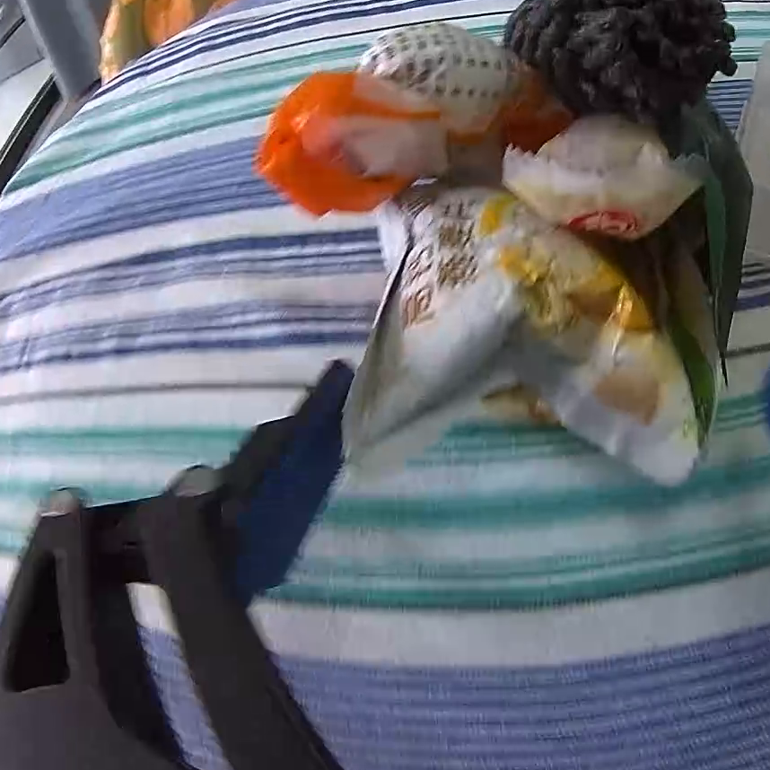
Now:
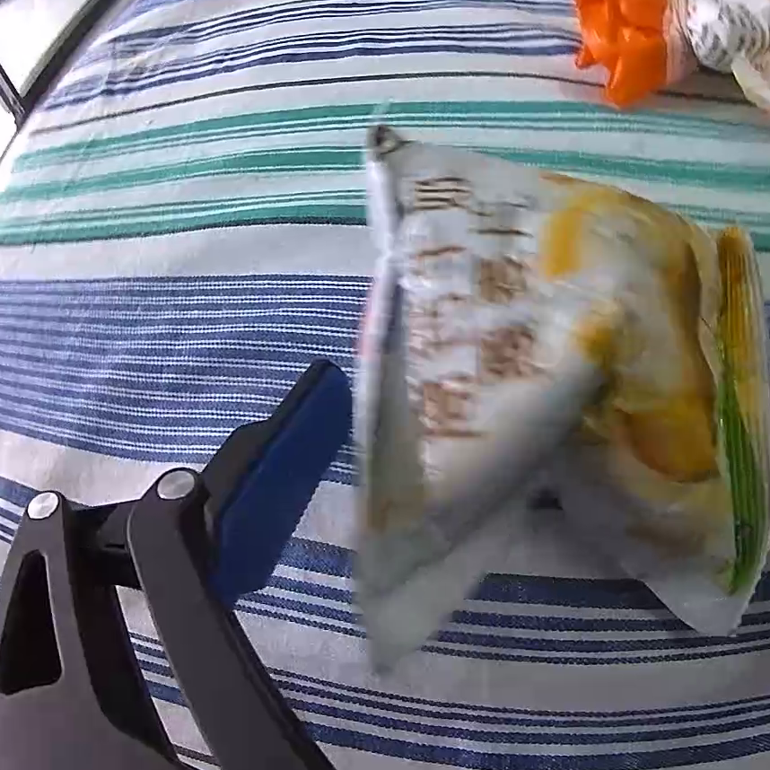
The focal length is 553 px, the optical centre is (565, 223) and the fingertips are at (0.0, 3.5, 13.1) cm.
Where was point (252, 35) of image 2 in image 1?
[43, 320]
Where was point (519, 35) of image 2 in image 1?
[246, 320]
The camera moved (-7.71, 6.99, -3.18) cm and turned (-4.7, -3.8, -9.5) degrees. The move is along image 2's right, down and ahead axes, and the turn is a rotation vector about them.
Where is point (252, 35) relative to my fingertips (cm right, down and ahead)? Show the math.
Match in image 1: (43, 320)
Lens distortion: too large to triangulate
Depth ≈ 19.3 cm
Right of the camera ≈ -13.0 cm
Down from the camera ≈ -7.8 cm
Offset = (right, down, depth) − fingertips = (-13.0, -7.8, 19.3) − (0.0, 3.5, 13.1) = (-13.0, -11.3, 6.2) cm
Between the fingers? no
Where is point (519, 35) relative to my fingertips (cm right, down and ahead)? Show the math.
Match in image 1: (246, 320)
Lens distortion: too large to triangulate
Depth ≈ 19.3 cm
Right of the camera ≈ -1.7 cm
Down from the camera ≈ -6.9 cm
Offset = (right, down, depth) − fingertips = (-1.7, -6.9, 19.3) − (0.0, 3.5, 13.1) = (-1.7, -10.4, 6.2) cm
Between the fingers? no
